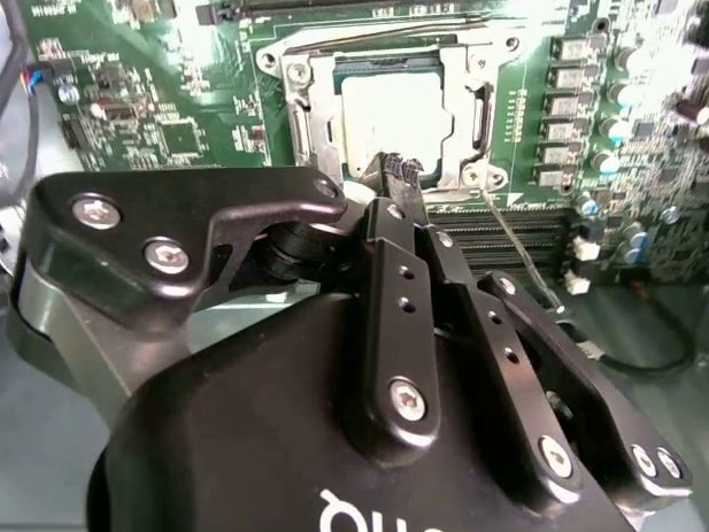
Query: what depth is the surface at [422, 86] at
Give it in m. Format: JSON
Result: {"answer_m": 0.175}
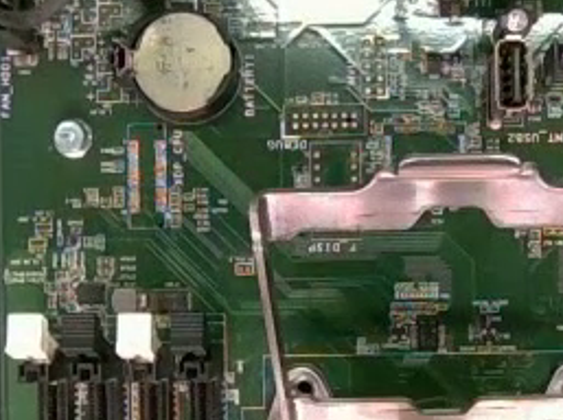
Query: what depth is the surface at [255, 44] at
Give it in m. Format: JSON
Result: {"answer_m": 0.185}
